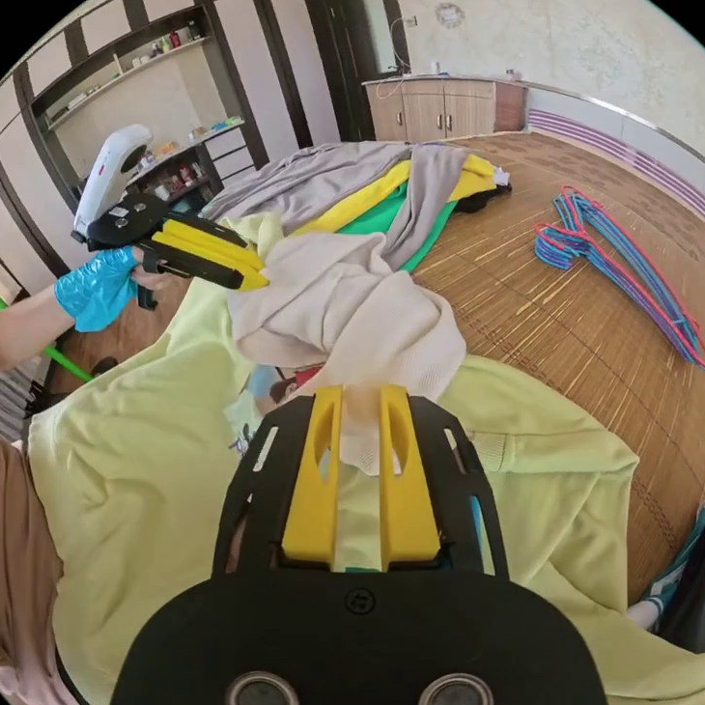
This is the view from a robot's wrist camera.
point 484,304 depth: 34 cm
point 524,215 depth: 49 cm
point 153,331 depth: 157 cm
